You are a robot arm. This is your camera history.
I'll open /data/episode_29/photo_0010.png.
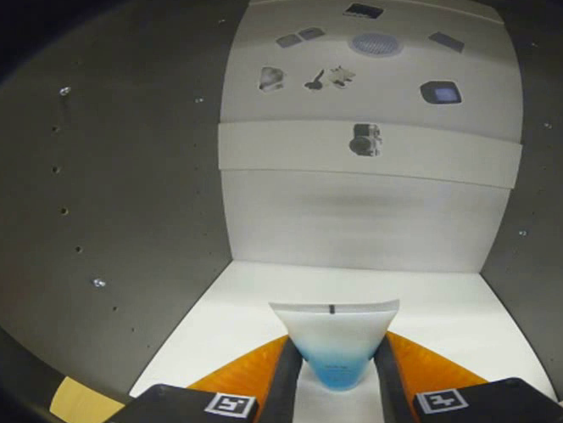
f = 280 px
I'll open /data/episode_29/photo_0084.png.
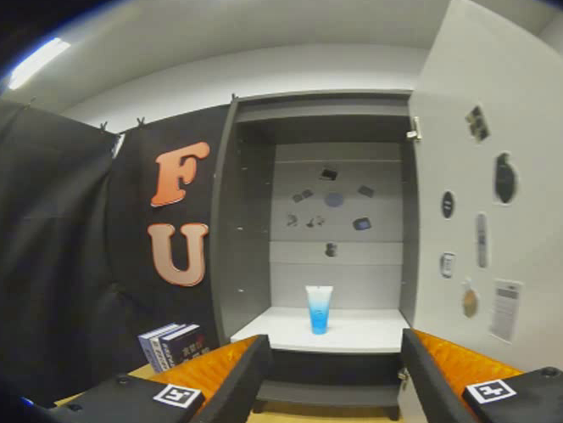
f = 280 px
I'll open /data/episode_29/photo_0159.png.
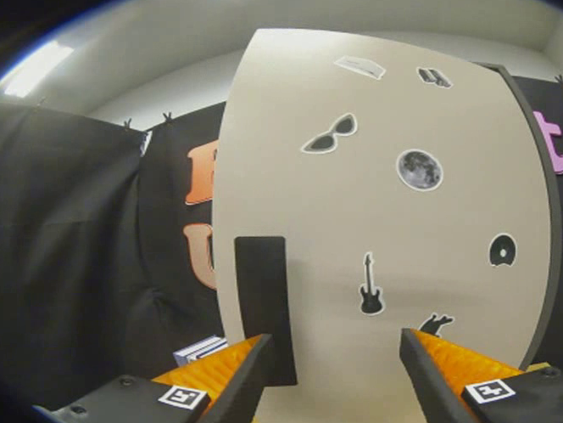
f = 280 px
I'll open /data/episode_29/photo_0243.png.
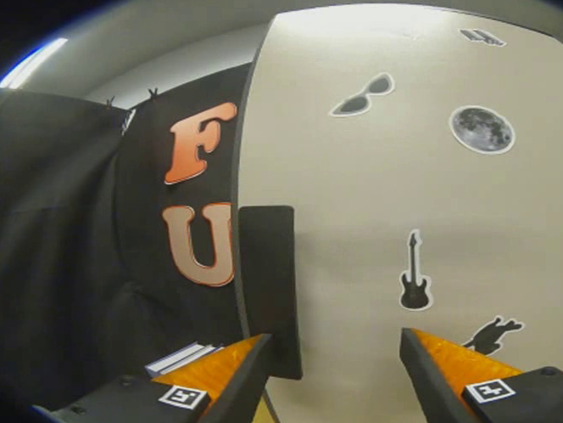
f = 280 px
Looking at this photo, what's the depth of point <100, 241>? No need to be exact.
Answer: 0.95 m
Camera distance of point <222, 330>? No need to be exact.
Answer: 0.82 m
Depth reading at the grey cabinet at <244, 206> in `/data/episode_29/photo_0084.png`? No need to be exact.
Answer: 0.68 m
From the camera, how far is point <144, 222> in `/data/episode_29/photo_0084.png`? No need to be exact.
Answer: 1.14 m
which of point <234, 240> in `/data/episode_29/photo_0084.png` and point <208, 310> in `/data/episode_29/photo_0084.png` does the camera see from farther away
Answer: point <208, 310> in `/data/episode_29/photo_0084.png`
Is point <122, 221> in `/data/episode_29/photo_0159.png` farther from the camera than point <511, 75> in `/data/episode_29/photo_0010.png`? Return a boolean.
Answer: true
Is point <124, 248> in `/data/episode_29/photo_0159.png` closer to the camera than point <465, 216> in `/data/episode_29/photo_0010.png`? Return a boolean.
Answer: false
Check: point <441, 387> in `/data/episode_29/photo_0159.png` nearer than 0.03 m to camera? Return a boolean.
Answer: false
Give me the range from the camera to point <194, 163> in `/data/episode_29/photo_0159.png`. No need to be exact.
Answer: 1.15 m
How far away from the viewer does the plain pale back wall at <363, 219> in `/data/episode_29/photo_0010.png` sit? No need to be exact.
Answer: 0.32 m
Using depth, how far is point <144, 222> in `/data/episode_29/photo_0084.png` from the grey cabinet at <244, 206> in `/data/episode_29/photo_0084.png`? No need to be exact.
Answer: 0.70 m
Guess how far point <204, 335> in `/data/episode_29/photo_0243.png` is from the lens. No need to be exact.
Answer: 0.84 m
